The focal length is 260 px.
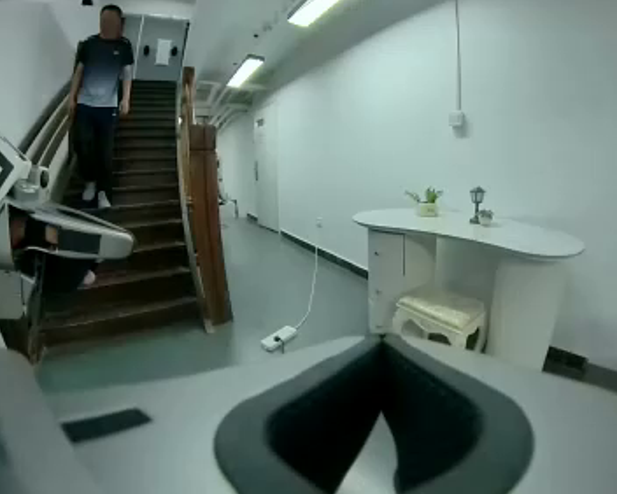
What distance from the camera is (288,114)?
11.429ft

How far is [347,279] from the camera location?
2.541m

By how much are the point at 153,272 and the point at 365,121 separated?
2.123m

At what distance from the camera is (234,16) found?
2.253 meters

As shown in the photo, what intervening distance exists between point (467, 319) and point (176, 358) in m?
1.639

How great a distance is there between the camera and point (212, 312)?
1926 millimetres

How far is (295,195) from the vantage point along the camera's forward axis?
3.591 meters

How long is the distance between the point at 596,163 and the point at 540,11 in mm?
881

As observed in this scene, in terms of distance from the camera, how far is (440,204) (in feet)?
5.147

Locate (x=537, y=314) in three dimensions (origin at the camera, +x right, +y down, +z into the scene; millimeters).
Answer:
(858, 302, 780)

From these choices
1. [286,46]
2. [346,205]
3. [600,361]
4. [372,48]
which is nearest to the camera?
[600,361]

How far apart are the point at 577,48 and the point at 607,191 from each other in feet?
2.400

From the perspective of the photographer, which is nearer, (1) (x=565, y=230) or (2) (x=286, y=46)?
(1) (x=565, y=230)

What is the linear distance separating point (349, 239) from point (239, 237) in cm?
243.4

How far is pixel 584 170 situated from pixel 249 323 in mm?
2247

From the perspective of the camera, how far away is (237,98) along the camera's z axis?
486.2cm

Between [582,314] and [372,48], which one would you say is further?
[372,48]

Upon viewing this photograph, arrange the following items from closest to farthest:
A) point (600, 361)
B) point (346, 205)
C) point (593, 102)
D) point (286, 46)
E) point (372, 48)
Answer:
point (593, 102), point (600, 361), point (372, 48), point (346, 205), point (286, 46)

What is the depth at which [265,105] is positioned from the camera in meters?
4.269

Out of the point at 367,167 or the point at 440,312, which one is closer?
the point at 440,312

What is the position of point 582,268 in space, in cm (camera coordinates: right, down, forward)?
(129.0, 16.4, 85.0)

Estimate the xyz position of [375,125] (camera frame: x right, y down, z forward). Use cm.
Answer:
(52.5, -100.7, 198.4)

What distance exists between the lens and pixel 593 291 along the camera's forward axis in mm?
814
